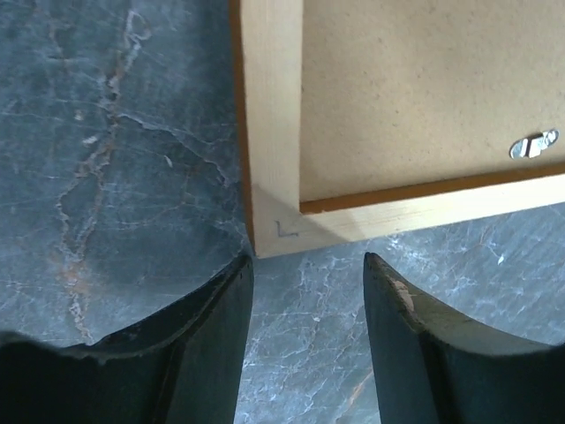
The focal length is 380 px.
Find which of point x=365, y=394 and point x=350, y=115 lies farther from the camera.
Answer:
Point x=365, y=394
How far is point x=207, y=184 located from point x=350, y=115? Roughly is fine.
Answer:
5 centimeters
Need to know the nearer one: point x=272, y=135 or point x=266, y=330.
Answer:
Point x=272, y=135
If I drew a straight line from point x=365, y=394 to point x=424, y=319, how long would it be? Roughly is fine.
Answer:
19 centimeters
